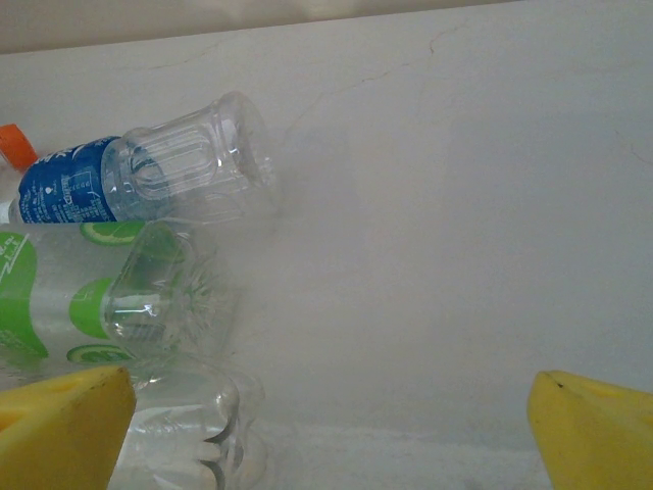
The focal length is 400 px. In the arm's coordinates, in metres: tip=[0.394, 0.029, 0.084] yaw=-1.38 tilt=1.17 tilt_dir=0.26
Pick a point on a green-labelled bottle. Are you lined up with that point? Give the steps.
Green-labelled bottle: pixel (102, 296)
Spot straight below the gripper: (357, 459)
Error right in the image ≈ -0.085 m
Error up in the image ≈ 0.043 m
Image right, in the arm's axes = (cos(yaw), sin(yaw)) = (cos(-1.38), sin(-1.38)) = (0.190, -0.982)
Image up, in the arm's axes = (-sin(yaw), cos(yaw)) = (0.982, 0.190)
Move = error right × image right + error up × image up = -0.085 × (0.190, -0.982) + 0.043 × (0.982, 0.190) = (0.026, 0.092) m
New position = tip + move = (0.394, 0.029) + (0.026, 0.092) = (0.420, 0.121) m
Length of the move = √(0.026² + 0.092²) = 0.096 m
Lined up (within 0.02 m)? 0.096 ≥ 0.02, so no
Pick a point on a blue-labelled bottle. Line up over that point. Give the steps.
Blue-labelled bottle: pixel (152, 179)
Spot straight below the gripper: (357, 459)
Error right in the image ≈ -0.086 m
Error up in the image ≈ 0.108 m
Image right, in the arm's axes = (cos(yaw), sin(yaw)) = (cos(-1.38), sin(-1.38)) = (0.190, -0.982)
Image up, in the arm's axes = (-sin(yaw), cos(yaw)) = (0.982, 0.190)
Move = error right × image right + error up × image up = -0.086 × (0.190, -0.982) + 0.108 × (0.982, 0.190) = (0.090, 0.105) m
New position = tip + move = (0.394, 0.029) + (0.090, 0.105) = (0.484, 0.134) m
Length of the move = √(0.090² + 0.105²) = 0.138 m
Lined up already (within 0.02 m)? 0.138 ≥ 0.02, so no
